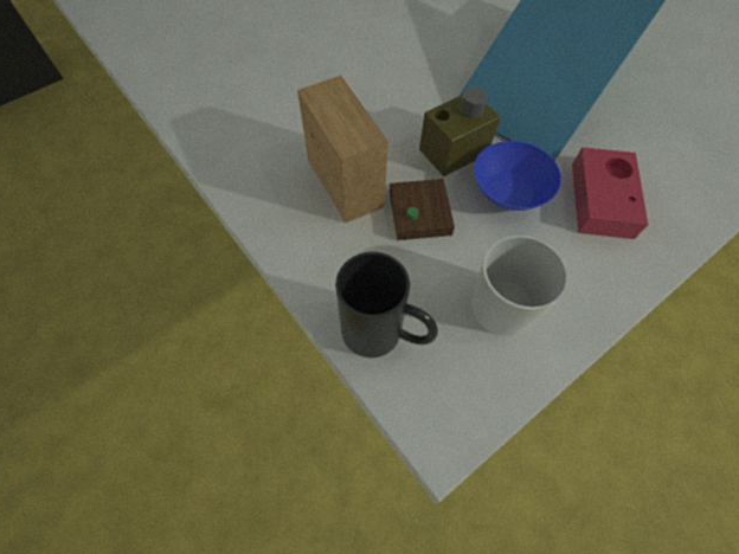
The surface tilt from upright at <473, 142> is 0°.
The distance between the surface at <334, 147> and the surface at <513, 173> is 261 mm.
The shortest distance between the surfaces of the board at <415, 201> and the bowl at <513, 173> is 38 mm.
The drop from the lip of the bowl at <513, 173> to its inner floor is 33 mm.
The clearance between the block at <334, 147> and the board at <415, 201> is 9 mm.
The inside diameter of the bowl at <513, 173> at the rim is 104 mm.
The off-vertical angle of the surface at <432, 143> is 0°.
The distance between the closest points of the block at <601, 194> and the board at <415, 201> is 157 mm.
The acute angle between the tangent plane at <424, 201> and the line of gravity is 90°.
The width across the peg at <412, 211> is 13 mm.
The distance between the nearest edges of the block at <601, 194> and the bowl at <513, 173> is 32 mm.
